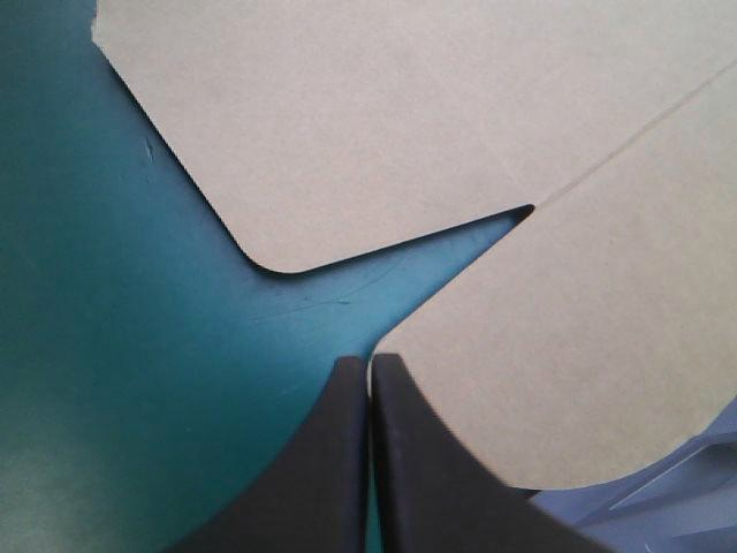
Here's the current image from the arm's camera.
In this image, the box at pixel (461, 128) sits on the gripper's right.
Counting only the direction the gripper points, the box at pixel (461, 128) is ahead of the jaw tips by 12.3 cm.
In the tool frame, the up-or-down offset from the tool line to the box at pixel (461, 128) is 3.7 cm up.
